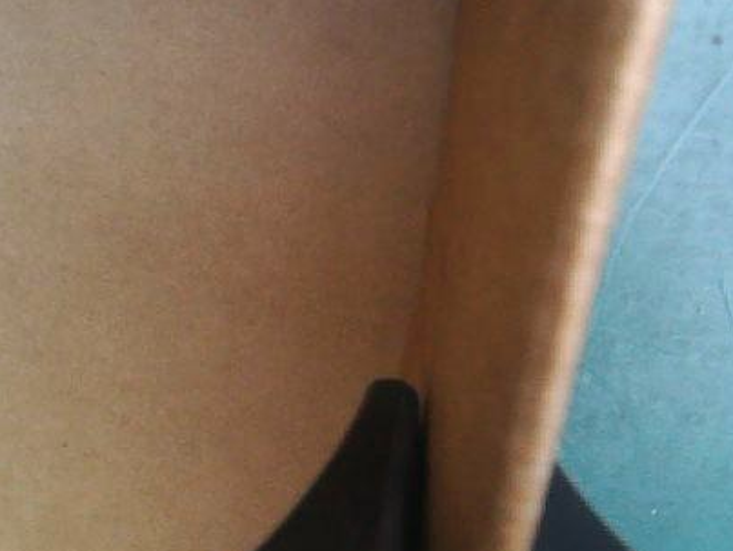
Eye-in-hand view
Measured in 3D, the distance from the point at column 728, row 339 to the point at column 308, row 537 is 5.3in.
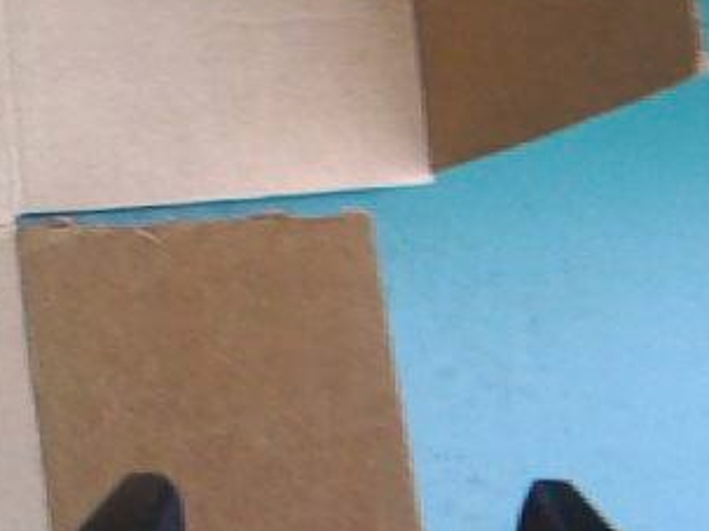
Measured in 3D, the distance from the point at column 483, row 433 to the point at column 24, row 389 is 4.8in.
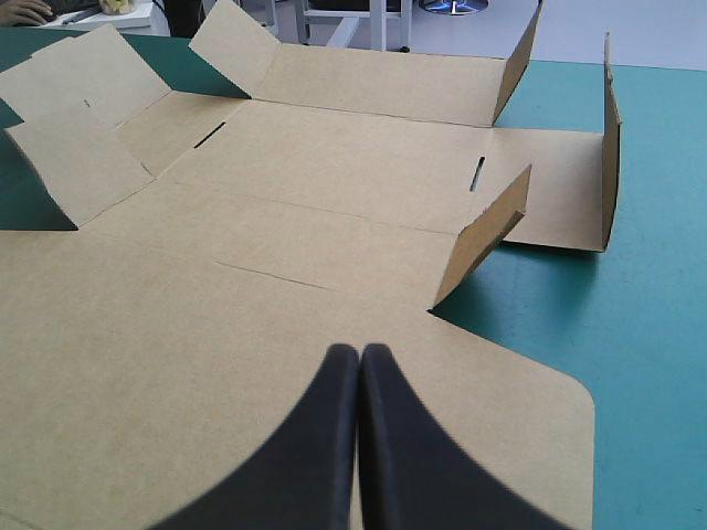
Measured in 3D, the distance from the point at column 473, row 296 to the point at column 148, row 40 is 25.5in.
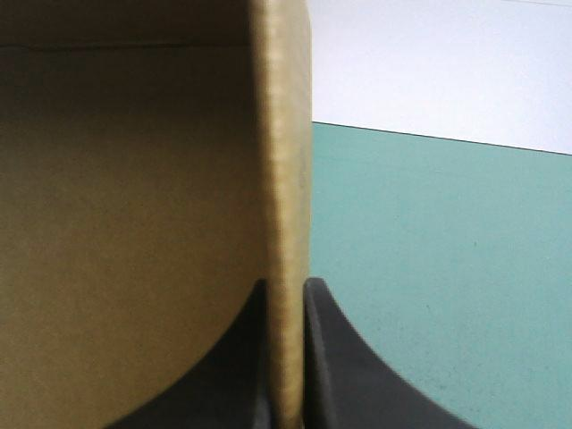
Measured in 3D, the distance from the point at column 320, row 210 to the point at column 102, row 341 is 12.5in.
